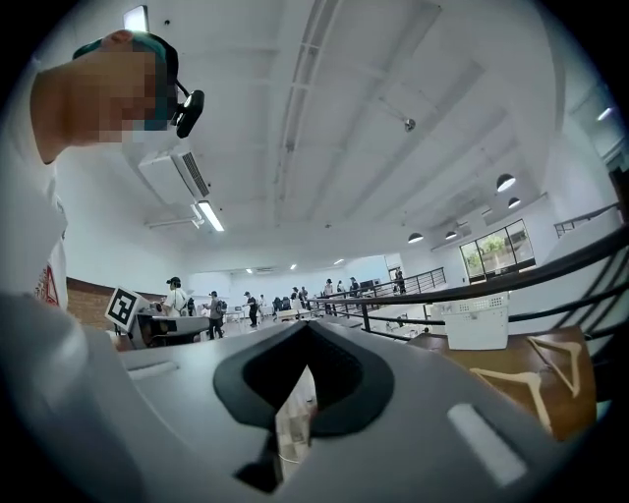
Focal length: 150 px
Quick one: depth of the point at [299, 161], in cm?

Looks like 274 cm.

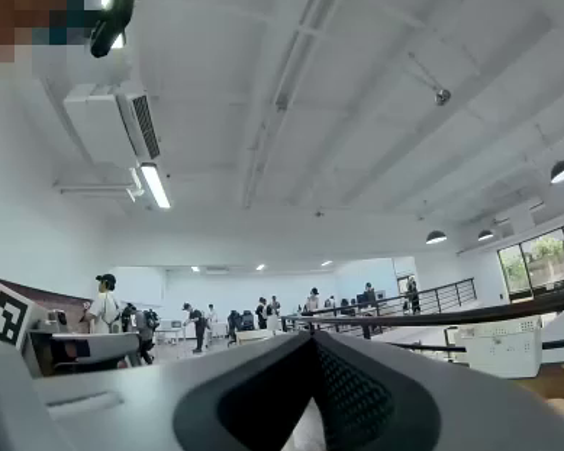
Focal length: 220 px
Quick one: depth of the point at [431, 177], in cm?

Looks like 434 cm.

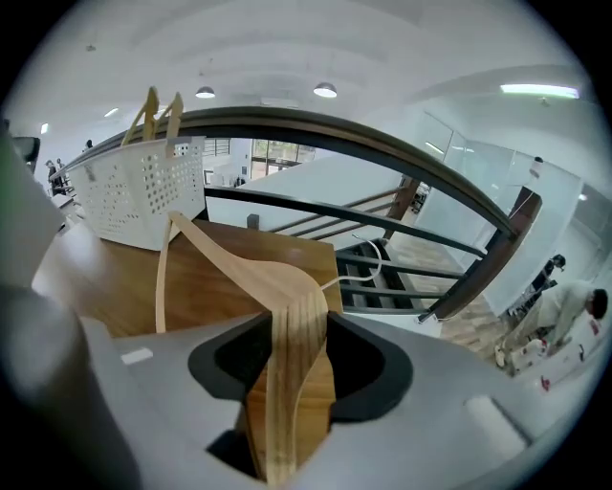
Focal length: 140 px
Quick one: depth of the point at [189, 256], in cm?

Looks like 26 cm.

